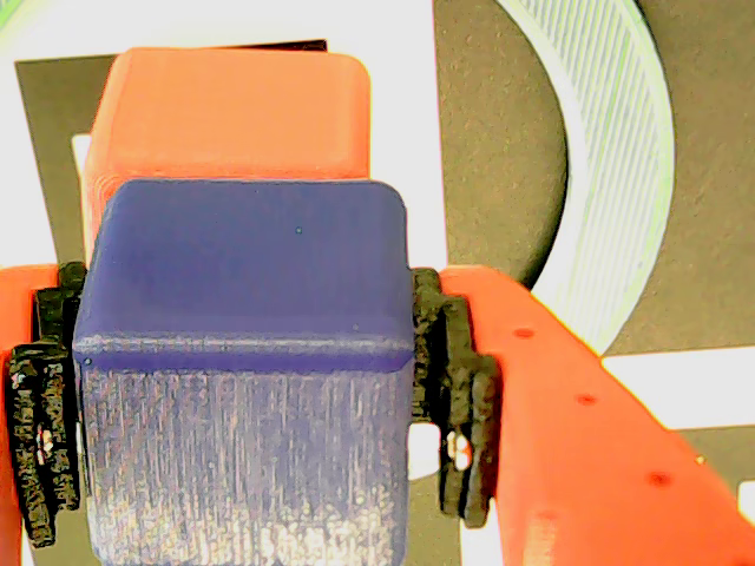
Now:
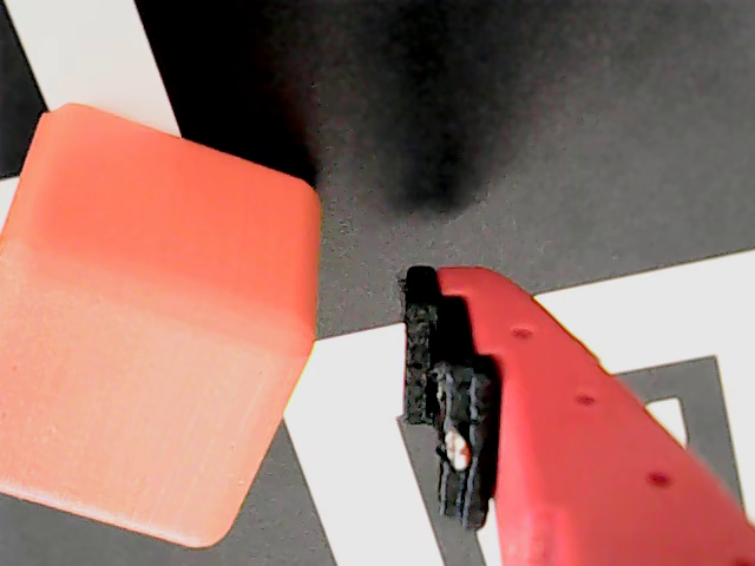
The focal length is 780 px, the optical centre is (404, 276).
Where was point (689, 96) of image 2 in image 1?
out of view
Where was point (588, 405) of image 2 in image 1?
on the gripper
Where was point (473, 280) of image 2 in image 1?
moved
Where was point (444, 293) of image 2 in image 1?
moved
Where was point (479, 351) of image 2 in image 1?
on the gripper
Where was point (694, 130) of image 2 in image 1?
out of view
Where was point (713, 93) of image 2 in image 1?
out of view
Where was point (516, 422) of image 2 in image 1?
on the gripper
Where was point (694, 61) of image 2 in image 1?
out of view
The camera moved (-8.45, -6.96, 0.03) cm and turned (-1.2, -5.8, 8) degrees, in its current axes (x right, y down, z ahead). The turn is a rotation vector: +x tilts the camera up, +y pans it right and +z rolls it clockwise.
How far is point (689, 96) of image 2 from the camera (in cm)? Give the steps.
Same point in image 1: out of view, so can't triangulate
Depth ≈ 15.0 cm
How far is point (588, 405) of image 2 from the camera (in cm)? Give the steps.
Same point in image 1: it moves with the camera, so can't triangulate
Depth ≈ 9.5 cm
